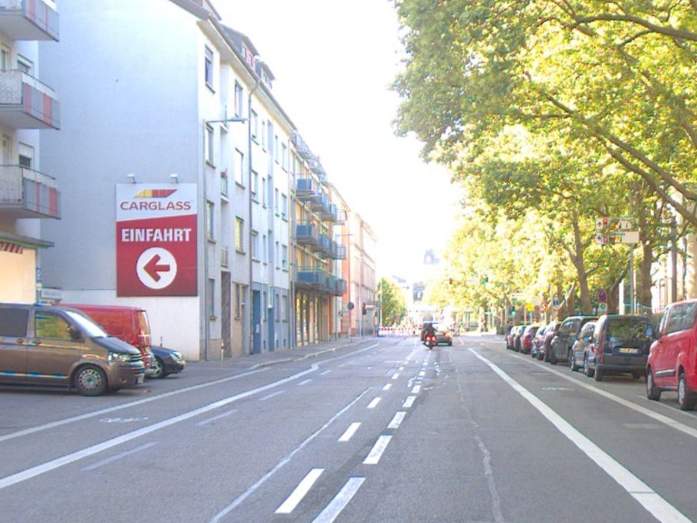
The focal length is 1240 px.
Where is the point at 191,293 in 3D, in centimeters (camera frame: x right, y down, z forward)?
(-583, 114, 4701)

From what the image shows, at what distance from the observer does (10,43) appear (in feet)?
139

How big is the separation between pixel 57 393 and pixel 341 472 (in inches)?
569

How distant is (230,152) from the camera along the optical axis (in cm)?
5410

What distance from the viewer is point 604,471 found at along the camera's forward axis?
39.6 feet

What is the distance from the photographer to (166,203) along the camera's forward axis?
47.2 meters

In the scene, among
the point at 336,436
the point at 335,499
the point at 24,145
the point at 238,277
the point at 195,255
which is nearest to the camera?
the point at 335,499

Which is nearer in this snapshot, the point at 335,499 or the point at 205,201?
the point at 335,499

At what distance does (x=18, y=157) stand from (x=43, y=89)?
2.70 metres

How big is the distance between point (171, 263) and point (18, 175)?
890 centimetres

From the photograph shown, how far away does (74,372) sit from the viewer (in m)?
27.7

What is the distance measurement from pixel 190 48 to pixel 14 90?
31.2 feet

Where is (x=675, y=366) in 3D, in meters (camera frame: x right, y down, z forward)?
(6.29, 1.92, 23.30)

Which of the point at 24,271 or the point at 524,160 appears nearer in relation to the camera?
the point at 24,271

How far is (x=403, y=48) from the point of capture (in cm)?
2649

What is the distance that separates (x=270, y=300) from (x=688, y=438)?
52845 mm

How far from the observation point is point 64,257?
47476mm

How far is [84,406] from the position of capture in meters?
22.5

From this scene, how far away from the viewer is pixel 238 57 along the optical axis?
2173 inches

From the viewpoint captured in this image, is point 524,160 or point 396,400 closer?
point 396,400

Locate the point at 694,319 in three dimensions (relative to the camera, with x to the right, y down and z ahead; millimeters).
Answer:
(6324, 998, 22206)

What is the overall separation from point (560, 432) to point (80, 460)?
609 centimetres

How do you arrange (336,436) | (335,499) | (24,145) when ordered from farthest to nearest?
(24,145), (336,436), (335,499)
